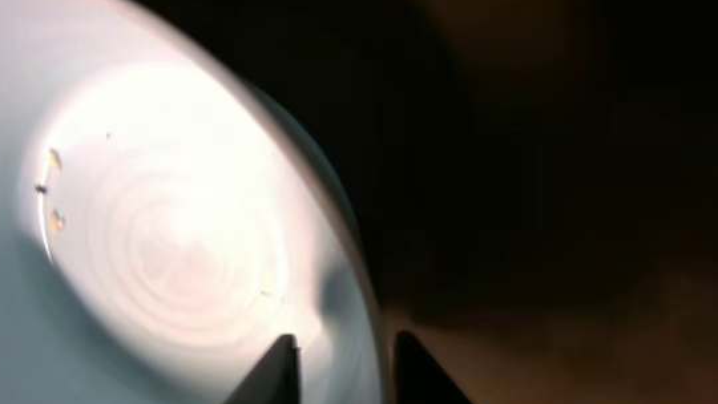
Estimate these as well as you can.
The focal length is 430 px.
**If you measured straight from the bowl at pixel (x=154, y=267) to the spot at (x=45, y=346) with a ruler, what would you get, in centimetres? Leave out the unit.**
4.4

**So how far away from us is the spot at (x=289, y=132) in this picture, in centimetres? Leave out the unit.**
9.7

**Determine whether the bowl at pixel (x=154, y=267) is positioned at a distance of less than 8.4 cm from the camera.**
Nope.

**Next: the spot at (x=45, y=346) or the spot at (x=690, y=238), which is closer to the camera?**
spot at (x=690, y=238)

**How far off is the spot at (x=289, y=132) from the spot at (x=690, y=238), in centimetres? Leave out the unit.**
8.7

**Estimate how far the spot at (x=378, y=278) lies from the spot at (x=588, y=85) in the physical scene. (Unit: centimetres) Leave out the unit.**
6.0

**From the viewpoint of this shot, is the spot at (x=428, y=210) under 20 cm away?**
Yep.

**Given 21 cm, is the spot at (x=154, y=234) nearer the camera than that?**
Yep.

